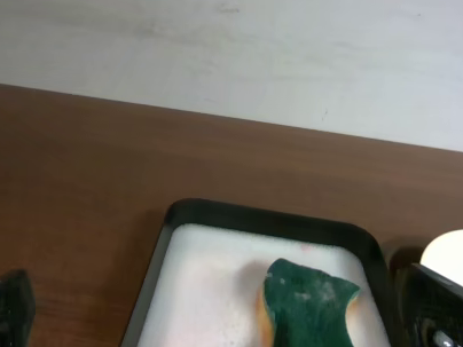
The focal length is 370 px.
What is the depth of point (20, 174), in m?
0.40
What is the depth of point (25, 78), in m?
0.61
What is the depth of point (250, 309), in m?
0.28
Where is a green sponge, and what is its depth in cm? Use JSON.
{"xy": [304, 299], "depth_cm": 26.4}
